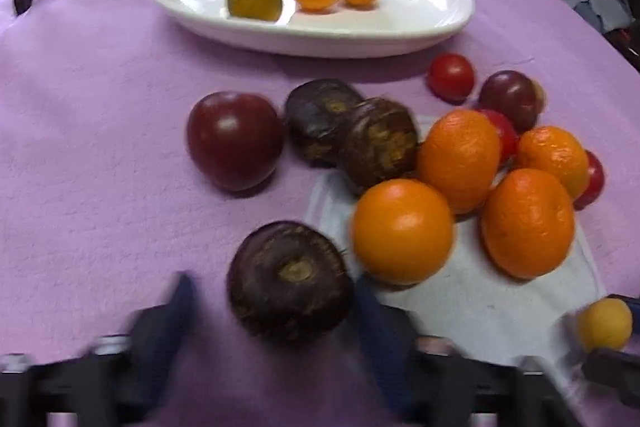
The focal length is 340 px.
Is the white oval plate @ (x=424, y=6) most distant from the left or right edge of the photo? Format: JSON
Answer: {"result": "left"}
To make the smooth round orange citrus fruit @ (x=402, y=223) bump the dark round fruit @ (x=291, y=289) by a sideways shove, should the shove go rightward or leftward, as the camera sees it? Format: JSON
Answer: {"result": "leftward"}
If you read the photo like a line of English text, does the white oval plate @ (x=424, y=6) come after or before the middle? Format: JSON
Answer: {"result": "after"}
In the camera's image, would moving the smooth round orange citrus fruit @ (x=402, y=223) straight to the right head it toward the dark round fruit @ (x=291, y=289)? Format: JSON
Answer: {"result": "no"}
